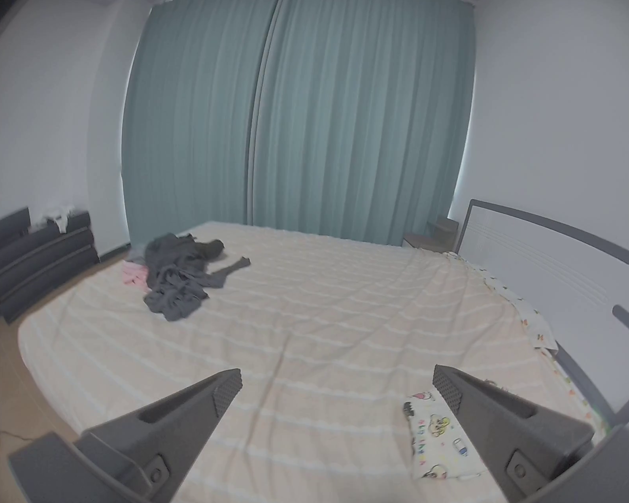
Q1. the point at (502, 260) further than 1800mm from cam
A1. Nope

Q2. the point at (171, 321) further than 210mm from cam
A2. Yep

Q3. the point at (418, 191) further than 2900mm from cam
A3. Nope

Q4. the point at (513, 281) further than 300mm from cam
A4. Yep

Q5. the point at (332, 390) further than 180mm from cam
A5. Yep

